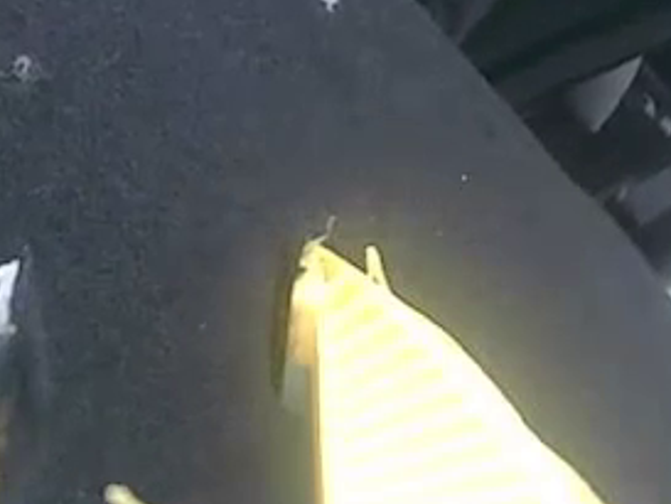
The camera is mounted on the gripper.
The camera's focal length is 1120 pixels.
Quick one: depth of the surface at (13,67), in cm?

25.2 cm.

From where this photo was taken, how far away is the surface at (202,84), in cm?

The depth is 30.1 cm.

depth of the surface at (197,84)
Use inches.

About 11.8 in.

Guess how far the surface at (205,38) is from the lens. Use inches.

Looks like 12.3 in.

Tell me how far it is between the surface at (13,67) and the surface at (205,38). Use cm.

Roughly 7.3 cm in a straight line.

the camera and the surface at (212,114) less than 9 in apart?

no

